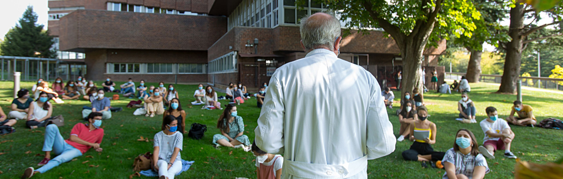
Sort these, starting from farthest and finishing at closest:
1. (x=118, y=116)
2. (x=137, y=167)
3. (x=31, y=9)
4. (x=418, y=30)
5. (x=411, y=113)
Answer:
(x=31, y=9) → (x=418, y=30) → (x=118, y=116) → (x=411, y=113) → (x=137, y=167)

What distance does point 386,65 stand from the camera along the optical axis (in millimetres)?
26781

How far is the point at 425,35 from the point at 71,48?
3882cm

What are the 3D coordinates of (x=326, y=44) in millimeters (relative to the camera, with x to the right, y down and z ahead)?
(301, -298, 2227)

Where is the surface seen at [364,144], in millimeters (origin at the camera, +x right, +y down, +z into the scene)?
(537, 358, 2160)

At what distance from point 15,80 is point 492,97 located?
23.2 meters

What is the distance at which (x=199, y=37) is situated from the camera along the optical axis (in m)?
39.4

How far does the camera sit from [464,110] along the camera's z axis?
459 inches

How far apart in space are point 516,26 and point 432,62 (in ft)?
30.2

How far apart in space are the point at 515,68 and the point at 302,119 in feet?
79.5

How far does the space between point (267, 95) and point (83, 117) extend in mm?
11693

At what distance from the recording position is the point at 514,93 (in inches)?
836

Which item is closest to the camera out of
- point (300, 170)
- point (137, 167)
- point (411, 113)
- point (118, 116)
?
point (300, 170)

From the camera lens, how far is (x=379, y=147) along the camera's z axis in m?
2.08

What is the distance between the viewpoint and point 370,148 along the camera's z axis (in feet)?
6.94

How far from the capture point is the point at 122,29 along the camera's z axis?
37.2 m

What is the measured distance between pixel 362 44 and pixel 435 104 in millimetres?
9751

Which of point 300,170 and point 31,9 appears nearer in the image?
point 300,170

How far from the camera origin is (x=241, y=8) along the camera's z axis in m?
31.8

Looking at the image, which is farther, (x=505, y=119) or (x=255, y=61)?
(x=255, y=61)

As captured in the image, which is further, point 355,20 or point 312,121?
point 355,20

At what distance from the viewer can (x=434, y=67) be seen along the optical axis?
86.3ft

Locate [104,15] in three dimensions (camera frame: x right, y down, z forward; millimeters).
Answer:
(-19535, -8203, 36875)
